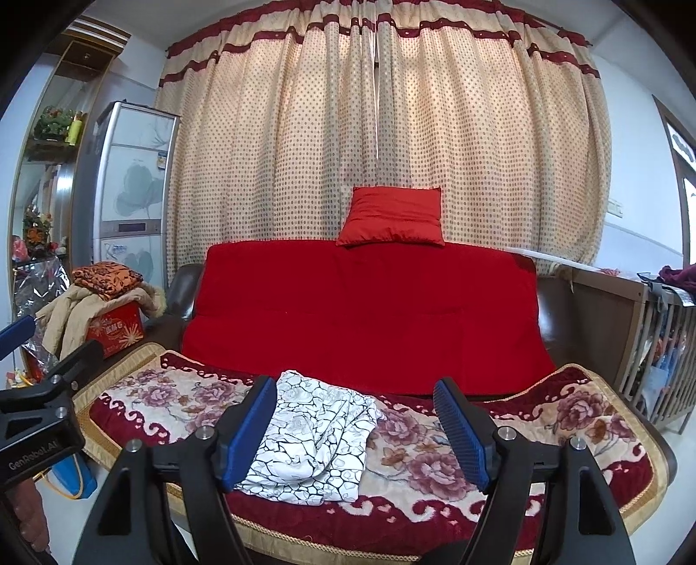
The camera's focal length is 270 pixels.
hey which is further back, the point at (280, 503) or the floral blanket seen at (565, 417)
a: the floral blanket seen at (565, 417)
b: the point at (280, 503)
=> a
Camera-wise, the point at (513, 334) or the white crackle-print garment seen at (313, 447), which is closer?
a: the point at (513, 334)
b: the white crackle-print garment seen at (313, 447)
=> b
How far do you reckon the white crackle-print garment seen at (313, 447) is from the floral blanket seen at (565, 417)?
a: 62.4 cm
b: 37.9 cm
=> a
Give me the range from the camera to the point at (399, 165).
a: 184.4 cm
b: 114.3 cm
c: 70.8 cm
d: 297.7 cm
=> b
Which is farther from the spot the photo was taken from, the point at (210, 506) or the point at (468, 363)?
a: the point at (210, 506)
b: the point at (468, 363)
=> b
